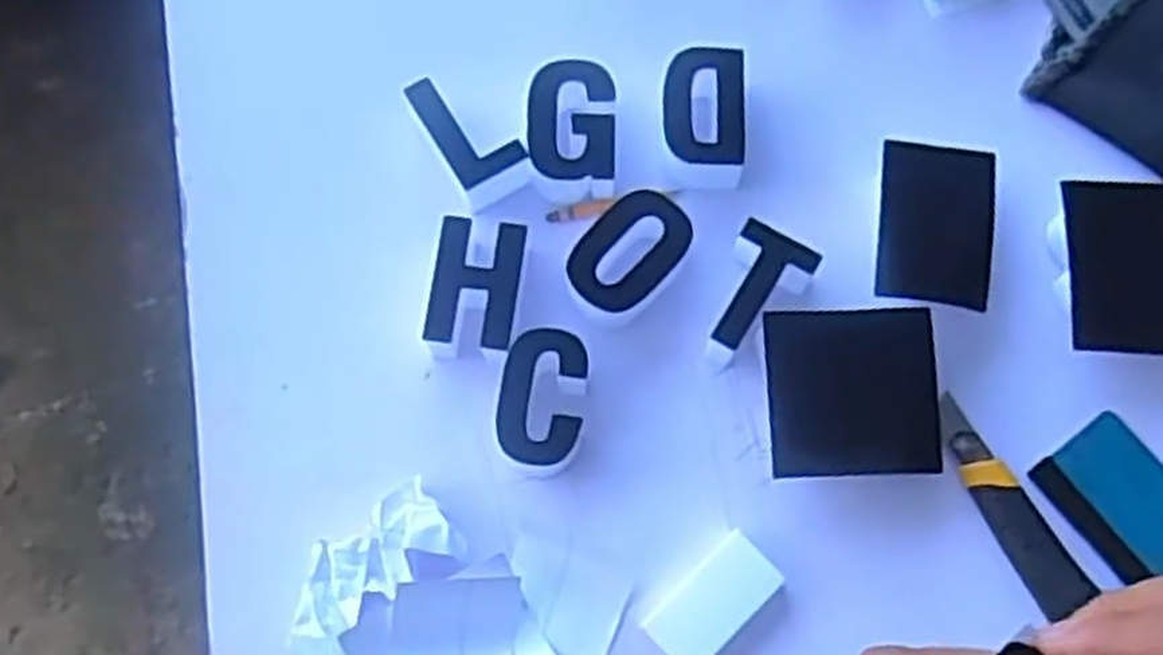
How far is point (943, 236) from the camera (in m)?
0.672
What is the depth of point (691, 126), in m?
0.682
